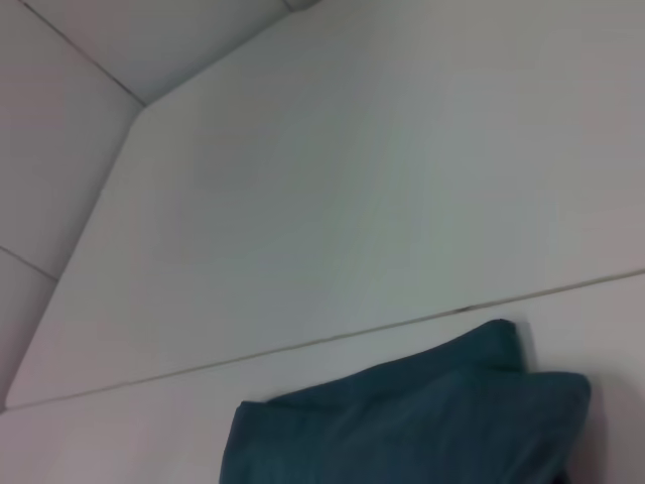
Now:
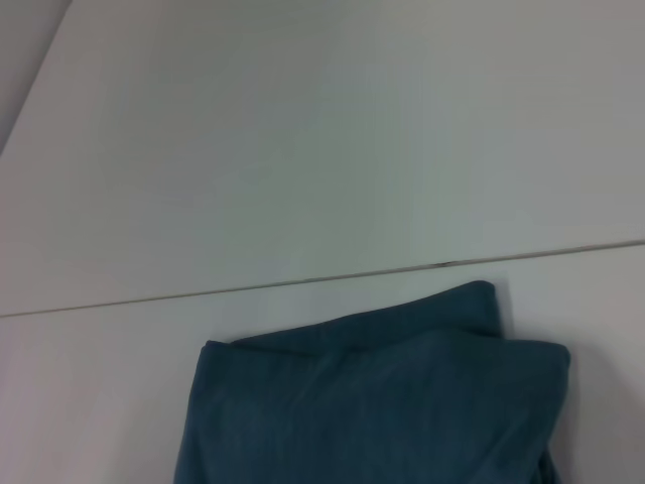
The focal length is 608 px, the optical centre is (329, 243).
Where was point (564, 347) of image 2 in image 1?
[583, 376]
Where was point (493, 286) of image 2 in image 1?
[513, 324]
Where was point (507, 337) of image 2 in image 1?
[529, 371]
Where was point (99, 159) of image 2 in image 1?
[155, 243]
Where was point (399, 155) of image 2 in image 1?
[422, 209]
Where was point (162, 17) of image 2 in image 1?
[215, 115]
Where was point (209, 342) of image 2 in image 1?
[243, 402]
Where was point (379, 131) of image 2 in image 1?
[403, 190]
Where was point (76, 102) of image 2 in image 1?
[139, 196]
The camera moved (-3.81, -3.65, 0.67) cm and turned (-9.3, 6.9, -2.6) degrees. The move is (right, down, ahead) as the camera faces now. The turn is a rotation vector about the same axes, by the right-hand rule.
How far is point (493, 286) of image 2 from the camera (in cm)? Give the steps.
In image 1: (513, 324)
Lens distortion: small
With the camera's turn undone = (513, 324) rotated by (9.3, -6.9, 2.6) degrees = (433, 230)
Disparity in x = 433 - 493 = -60 px
Pixels from centre = 433 - 329 = 104 px
Depth = (focal length × move right - pixels from centre × move ahead) / disparity = (608 × (-3.81) - 104 × 0.67) / (-60) = (-2316.48 - 69.68) / (-60) = -2386.16 / (-60) = 39.8 cm
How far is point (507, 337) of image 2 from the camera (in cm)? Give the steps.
In image 1: (529, 371)
Lens distortion: small
With the camera's turn undone = (529, 371) rotated by (9.3, -6.9, 2.6) degrees = (444, 275)
Disparity in x = 444 - 507 = -63 px
Pixels from centre = 444 - 329 = 115 px
Depth = (focal length × move right - pixels from centre × move ahead) / disparity = (608 × (-3.81) - 115 × 0.67) / (-63) = (-2316.48 - 77.05) / (-63) = -2393.53 / (-63) = 38.0 cm
